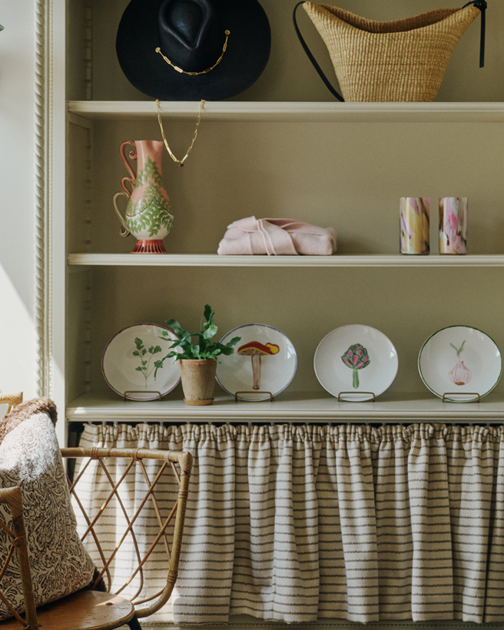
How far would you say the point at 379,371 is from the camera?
2.59 m

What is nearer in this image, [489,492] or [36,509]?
[36,509]

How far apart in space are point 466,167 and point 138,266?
109cm

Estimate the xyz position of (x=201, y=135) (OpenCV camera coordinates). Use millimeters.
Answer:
(-160, -572, 2656)

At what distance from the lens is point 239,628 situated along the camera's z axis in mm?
2549

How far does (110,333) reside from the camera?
8.91ft

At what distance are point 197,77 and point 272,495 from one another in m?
1.25

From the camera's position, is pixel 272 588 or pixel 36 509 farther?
pixel 272 588

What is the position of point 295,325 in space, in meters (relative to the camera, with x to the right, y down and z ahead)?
(0.14, 0.03, 2.72)

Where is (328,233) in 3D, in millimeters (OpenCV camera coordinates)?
(226, -241, 2494)

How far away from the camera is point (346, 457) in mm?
2464

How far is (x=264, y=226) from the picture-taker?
97.2 inches

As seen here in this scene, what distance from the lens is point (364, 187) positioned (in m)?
2.67

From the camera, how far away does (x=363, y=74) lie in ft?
7.86

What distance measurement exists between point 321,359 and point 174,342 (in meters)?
0.45

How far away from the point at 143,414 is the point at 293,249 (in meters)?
0.64

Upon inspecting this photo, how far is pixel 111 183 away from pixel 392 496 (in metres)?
1.28

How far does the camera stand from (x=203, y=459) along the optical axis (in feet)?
8.06

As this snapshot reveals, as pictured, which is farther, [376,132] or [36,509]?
[376,132]

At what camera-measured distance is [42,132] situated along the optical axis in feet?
7.92

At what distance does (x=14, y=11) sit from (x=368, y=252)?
130 centimetres
